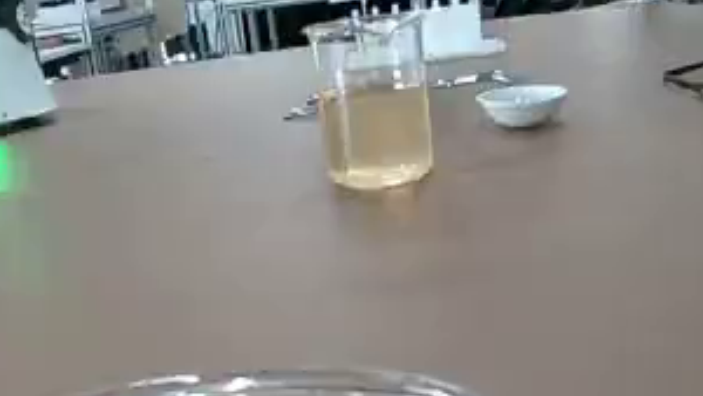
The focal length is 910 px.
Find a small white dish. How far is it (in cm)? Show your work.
Pixel: (519, 106)
Endpoints: (481, 106), (561, 106)
Size in pixels = 561 - 481 = 80 px
Real size ≈ 5.9 cm
Depth = focal length · real size / size in pixels = 910 · 5.9 / 80 = 67.1 cm
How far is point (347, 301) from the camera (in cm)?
38.9
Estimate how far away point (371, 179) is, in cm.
56.9
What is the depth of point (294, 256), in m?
0.459
